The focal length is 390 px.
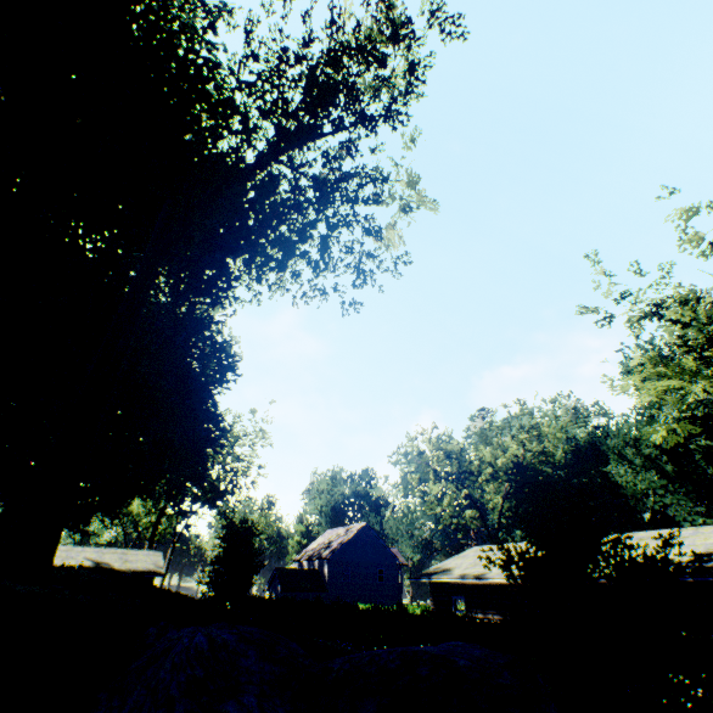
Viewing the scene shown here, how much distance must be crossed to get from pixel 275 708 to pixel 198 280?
786 inches

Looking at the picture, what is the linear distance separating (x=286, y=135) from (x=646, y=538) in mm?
23612

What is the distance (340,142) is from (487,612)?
2390cm

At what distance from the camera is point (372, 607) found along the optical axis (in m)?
16.6

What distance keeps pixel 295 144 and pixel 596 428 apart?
75064 mm

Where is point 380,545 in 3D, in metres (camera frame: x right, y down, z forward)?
(3.06, 24.86, 50.55)

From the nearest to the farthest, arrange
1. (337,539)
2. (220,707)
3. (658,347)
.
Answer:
(220,707)
(337,539)
(658,347)

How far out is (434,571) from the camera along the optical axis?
24.9 meters

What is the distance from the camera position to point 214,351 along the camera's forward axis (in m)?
28.3

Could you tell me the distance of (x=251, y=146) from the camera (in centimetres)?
1079

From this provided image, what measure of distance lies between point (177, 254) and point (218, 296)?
3228 mm

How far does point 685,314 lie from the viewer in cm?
2335

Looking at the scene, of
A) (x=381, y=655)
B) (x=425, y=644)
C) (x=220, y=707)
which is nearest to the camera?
(x=220, y=707)

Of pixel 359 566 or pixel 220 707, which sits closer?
pixel 220 707

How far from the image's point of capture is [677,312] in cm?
2456

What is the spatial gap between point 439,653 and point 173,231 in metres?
12.0

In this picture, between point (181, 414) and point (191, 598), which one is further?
point (181, 414)

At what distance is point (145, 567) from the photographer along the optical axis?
114 feet

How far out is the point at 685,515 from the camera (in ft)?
162

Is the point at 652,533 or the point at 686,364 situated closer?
the point at 652,533

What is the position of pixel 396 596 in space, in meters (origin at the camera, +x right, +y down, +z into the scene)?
(4.95, 30.42, 48.58)

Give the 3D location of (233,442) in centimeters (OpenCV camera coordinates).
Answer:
(-1610, 1118, 5034)

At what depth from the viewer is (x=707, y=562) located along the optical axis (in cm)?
1400
